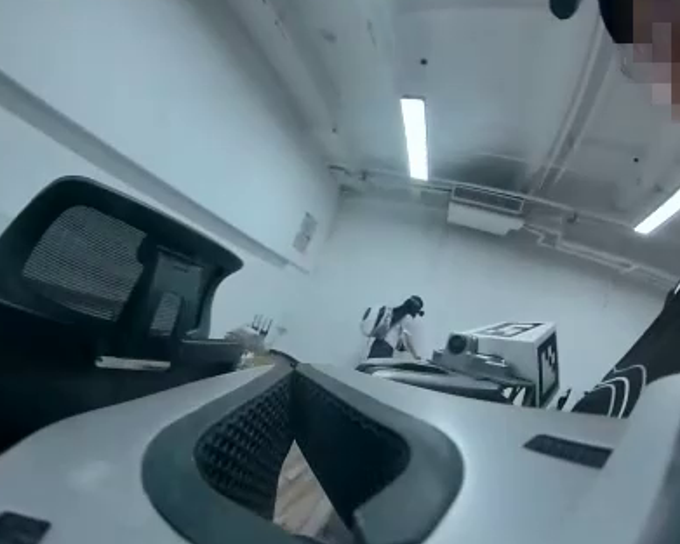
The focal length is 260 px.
Operator: what's the real distance the spot at pixel (x=260, y=94) to the spot at pixel (x=425, y=190)
Answer in a sentence.
Robot: The direct distance between the spot at pixel (x=260, y=94) and the spot at pixel (x=425, y=190) works out to 2.43 m.
Operator: which of the spot at pixel (x=425, y=190) and the spot at pixel (x=390, y=46) does the camera see from farther away
Answer in a sentence.
Robot: Comparing the spot at pixel (x=390, y=46) and the spot at pixel (x=425, y=190), the more distant object is the spot at pixel (x=425, y=190).
Operator: The spot at pixel (x=131, y=192) — depth? Answer in a sentence.
Robot: The spot at pixel (x=131, y=192) has a depth from the camera of 1.44 m.
